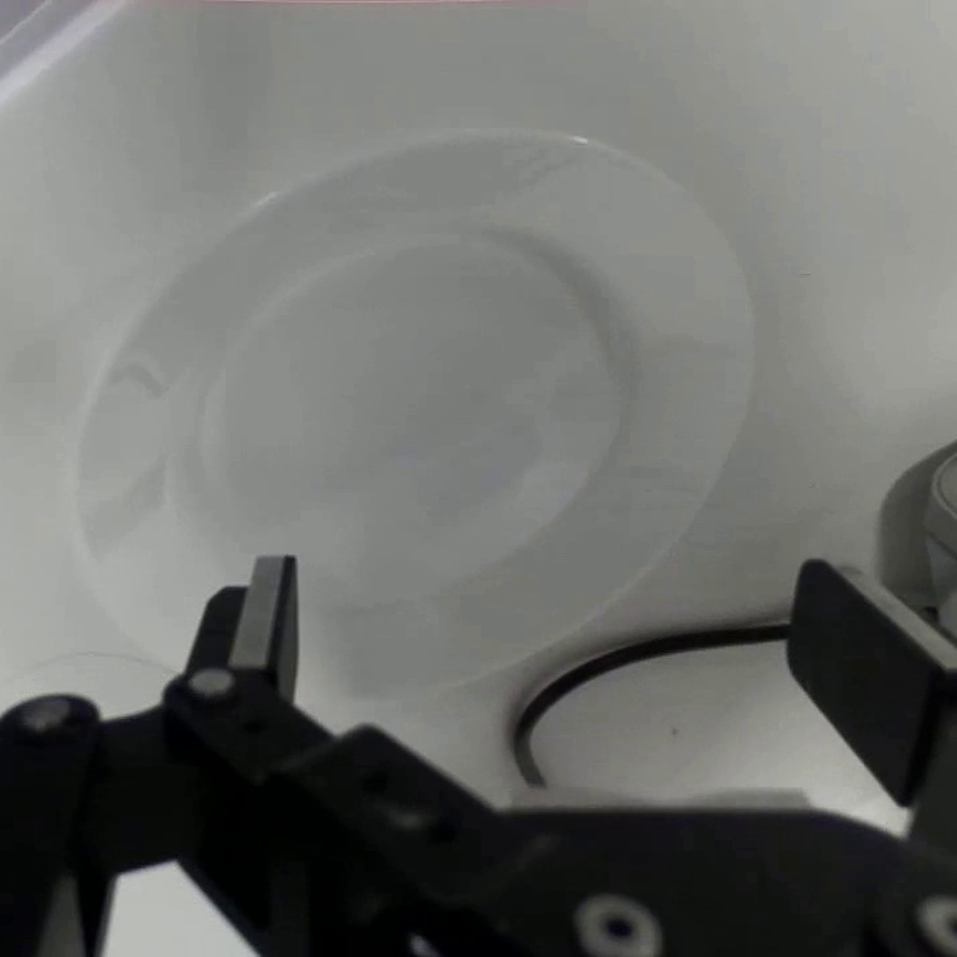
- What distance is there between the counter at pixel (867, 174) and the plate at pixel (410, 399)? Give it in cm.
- 13.5 centimeters.
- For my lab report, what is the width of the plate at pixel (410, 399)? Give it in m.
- 0.199 meters.
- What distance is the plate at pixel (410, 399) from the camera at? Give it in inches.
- 9.8 inches.
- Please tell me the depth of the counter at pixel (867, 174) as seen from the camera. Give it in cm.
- 24.2 centimeters.
